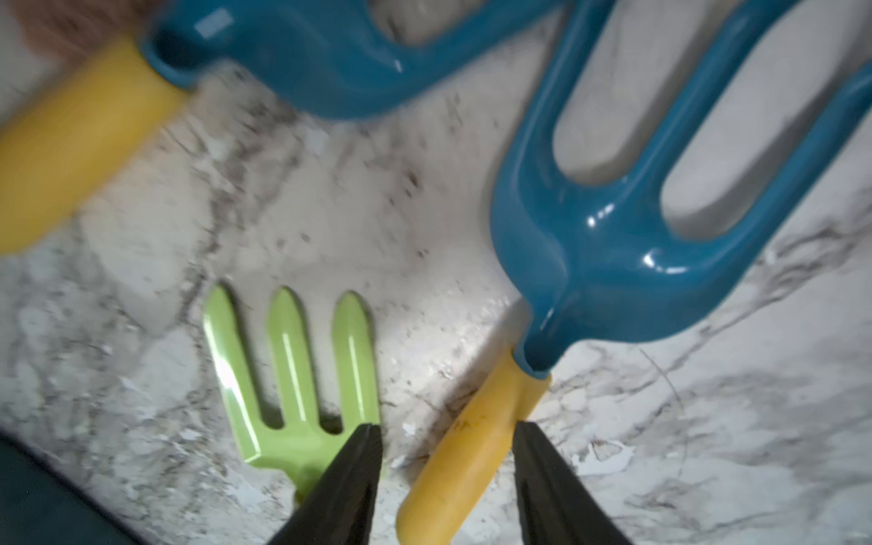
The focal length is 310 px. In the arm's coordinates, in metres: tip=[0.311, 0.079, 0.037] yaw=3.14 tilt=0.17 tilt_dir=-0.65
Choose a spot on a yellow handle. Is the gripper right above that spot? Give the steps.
Yellow handle: at (479, 447)
Where the gripper would land: (449, 379)
Gap right in the image ≈ 0.012 m
Gap up in the image ≈ -0.010 m
Image right, in the arm's axes = (cos(yaw), sin(yaw)) = (cos(3.14), sin(3.14)) = (-1.000, 0.002)
Image up, in the arm's axes = (-sin(yaw), cos(yaw)) = (-0.002, -1.000)
Move = gap right × image right + gap up × image up = 0.012 × (-1.000, 0.002) + (-0.010) × (-0.002, -1.000) = (-0.012, 0.010) m
Target = tip + move = (0.311, 0.079) + (-0.012, 0.010) = (0.299, 0.089) m
Distance to move = √((-0.012)² + 0.010²) = 0.016 m
Lined up (within 0.02 m)? 0.016 < 0.02, so yes
